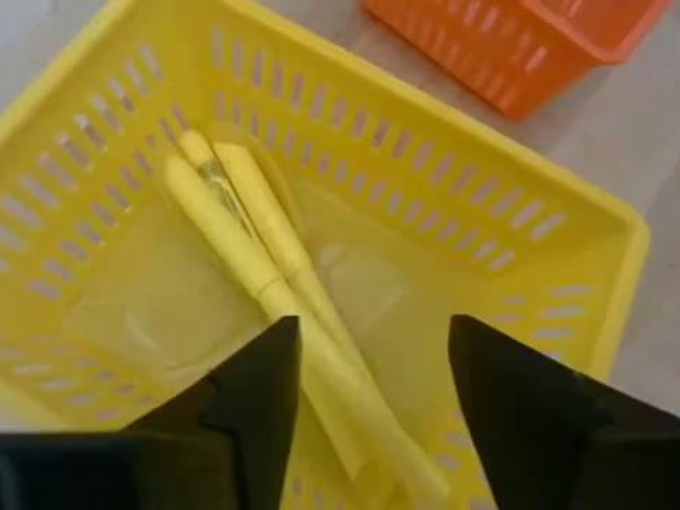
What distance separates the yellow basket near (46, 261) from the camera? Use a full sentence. Seen from the camera, the yellow basket near (46, 261) lies at a depth of 131 millimetres.
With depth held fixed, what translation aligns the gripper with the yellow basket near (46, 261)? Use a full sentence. Lining up the fingers on the yellow basket near (46, 261) means moving them 94 millimetres to the left and 10 millimetres up.
